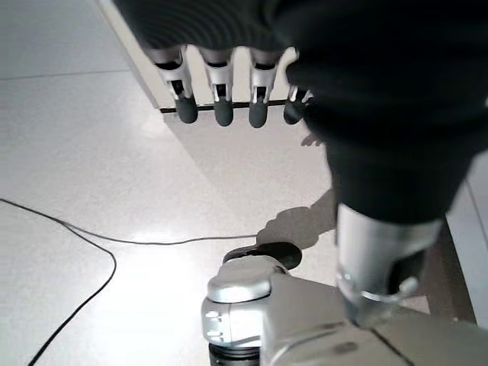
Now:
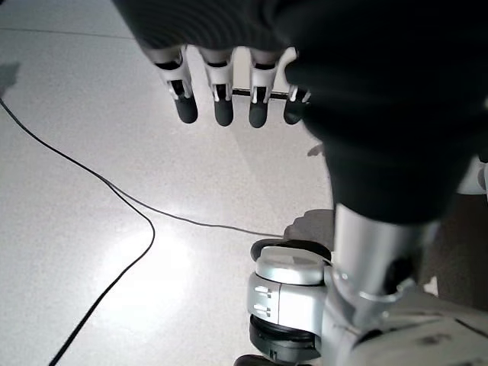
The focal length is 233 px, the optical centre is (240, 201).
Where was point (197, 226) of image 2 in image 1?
[165, 247]
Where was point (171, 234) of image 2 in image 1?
[136, 262]
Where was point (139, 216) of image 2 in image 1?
[102, 253]
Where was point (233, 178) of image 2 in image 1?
[193, 195]
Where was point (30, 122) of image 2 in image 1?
out of view
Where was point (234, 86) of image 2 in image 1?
hidden
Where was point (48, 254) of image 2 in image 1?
[14, 309]
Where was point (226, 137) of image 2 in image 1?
[179, 156]
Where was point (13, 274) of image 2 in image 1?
out of view
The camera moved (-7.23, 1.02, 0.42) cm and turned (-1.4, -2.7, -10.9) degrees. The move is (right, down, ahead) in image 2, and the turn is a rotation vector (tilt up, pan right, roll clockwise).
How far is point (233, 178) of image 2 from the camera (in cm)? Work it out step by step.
In image 1: (193, 195)
Lens distortion: small
Corrected for the turn = (193, 195) rotated by (1.4, 2.7, 10.9) degrees = (207, 182)
Parallax in x = 207 - 233 = -26 px
Pixels from centre = 207 - 240 = -33 px
Depth = (focal length * move right - pixels from centre * move ahead) / parallax = (233 * (-7.23) - (-33) * 0.42) / (-26) = (-1684.59 - (-13.86)) / (-26) = -1670.73 / (-26) = 64.3 cm
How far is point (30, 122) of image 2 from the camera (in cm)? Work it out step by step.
In image 1: out of view, so can't triangulate
Depth by eye ≈ 67.1 cm
